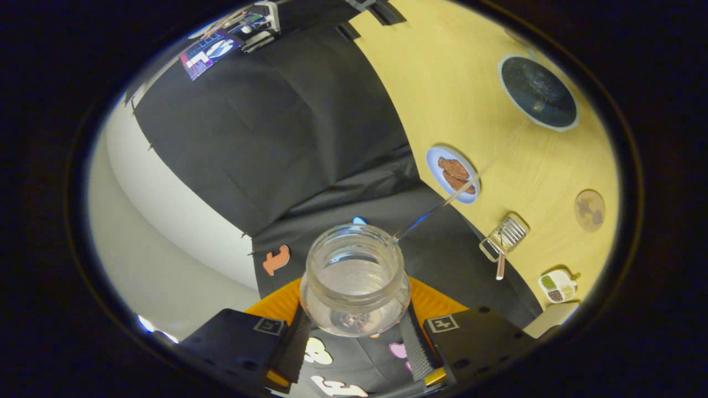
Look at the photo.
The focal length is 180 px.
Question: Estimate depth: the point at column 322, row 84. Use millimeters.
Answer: 766 mm

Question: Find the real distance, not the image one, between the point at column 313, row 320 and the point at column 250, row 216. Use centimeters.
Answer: 160.4 cm

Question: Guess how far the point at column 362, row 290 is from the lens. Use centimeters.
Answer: 9.4 cm

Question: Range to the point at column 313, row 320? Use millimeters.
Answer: 90 mm

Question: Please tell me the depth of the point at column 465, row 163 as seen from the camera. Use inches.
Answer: 14.0 in

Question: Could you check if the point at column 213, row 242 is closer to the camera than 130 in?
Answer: yes

